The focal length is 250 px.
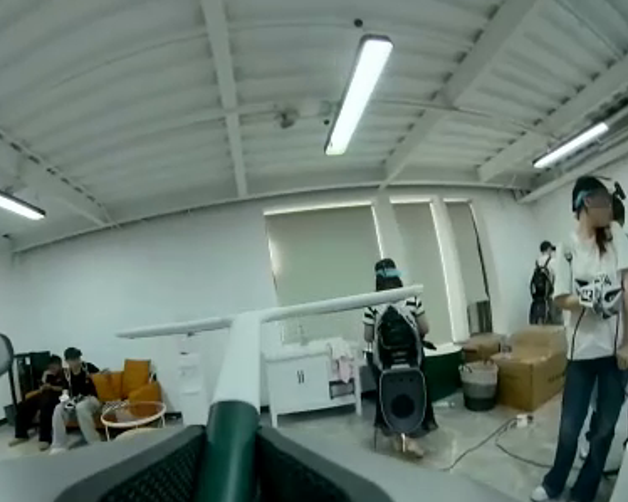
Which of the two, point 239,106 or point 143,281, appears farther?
point 143,281

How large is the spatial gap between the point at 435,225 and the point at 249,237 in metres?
2.696

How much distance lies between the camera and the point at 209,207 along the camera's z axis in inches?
120.57

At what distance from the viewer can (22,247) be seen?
2.114 metres

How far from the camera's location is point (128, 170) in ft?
6.857

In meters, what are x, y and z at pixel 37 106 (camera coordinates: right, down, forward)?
(-1.745, -1.161, 0.993)

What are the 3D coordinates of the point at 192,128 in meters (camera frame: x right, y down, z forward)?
(-0.966, -1.101, 1.943)

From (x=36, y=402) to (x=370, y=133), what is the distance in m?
4.818

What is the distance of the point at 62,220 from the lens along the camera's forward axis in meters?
2.346

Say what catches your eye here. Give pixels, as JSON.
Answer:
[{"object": "squeegee", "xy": [232, 358]}]

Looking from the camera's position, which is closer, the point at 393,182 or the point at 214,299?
the point at 214,299

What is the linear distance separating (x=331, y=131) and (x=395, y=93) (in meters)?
0.728

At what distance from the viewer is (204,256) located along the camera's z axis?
2881 mm

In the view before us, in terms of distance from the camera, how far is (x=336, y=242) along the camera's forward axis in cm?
338.3

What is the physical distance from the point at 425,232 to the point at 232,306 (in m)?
2.872

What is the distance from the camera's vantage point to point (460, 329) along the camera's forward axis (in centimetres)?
334.3

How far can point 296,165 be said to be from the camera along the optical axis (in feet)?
9.867

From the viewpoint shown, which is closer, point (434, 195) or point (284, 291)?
point (284, 291)
